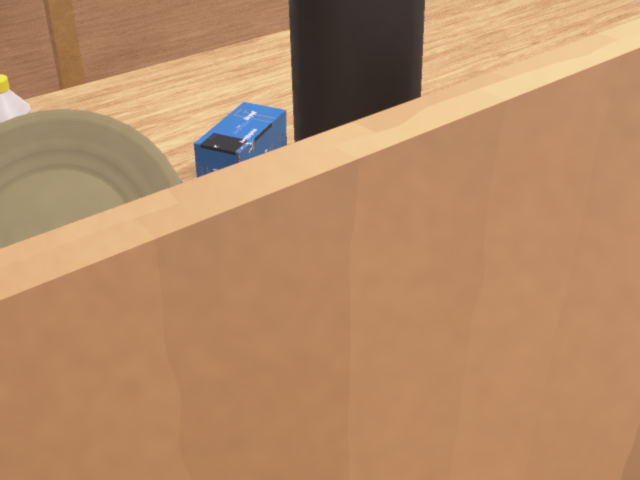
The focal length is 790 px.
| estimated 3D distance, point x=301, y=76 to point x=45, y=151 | 16.3 in |
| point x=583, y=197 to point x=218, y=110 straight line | 37.6 in |
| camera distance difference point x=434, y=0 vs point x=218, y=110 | 18.0 in |
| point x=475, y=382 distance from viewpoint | 13.9 in |
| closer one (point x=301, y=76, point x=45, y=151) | point x=301, y=76 |
